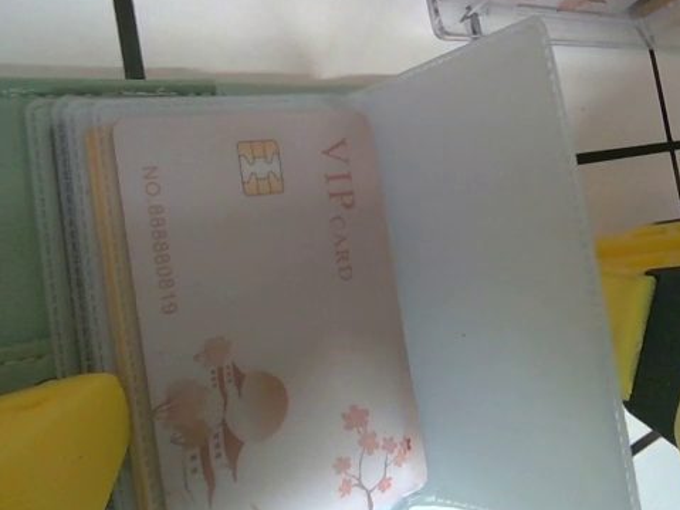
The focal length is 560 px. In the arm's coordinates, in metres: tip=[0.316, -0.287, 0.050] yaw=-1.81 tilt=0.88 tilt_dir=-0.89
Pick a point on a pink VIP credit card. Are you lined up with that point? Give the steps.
Pink VIP credit card: at (270, 323)
Where the gripper would land if lowered straight down: (329, 386)
Gap right in the image ~ -0.014 m
Gap up in the image ~ 0.013 m
Image right, in the arm's axes = (cos(yaw), sin(yaw)) = (cos(-1.81), sin(-1.81)) = (-0.237, -0.972)
Image up, in the arm's axes = (-sin(yaw), cos(yaw)) = (0.972, -0.237)
Move = gap right * image right + gap up * image up = -0.014 * (-0.237, -0.972) + 0.013 * (0.972, -0.237) = (0.016, 0.011) m
Target = tip + move = (0.316, -0.287) + (0.016, 0.011) = (0.332, -0.276) m
Distance to move = sqrt(0.016**2 + 0.011**2) = 0.019 m
Lined up (within 0.02 m)? 0.019 < 0.02, so yes
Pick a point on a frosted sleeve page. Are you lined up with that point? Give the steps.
Frosted sleeve page: at (497, 280)
Where the gripper would land if lowered straight down: (329, 386)
Gap right in the image ~ 0.019 m
Gap up in the image ~ 0.021 m
Image right, in the arm's axes = (cos(yaw), sin(yaw)) = (cos(-1.81), sin(-1.81)) = (-0.237, -0.972)
Image up, in the arm's axes = (-sin(yaw), cos(yaw)) = (0.972, -0.237)
Move = gap right * image right + gap up * image up = 0.019 * (-0.237, -0.972) + 0.021 * (0.972, -0.237) = (0.016, -0.023) m
Target = tip + move = (0.316, -0.287) + (0.016, -0.023) = (0.332, -0.310) m
Distance to move = sqrt(0.016**2 + (-0.023)**2) = 0.028 m
Lined up (within 0.02 m)? 0.028 >= 0.02, so no
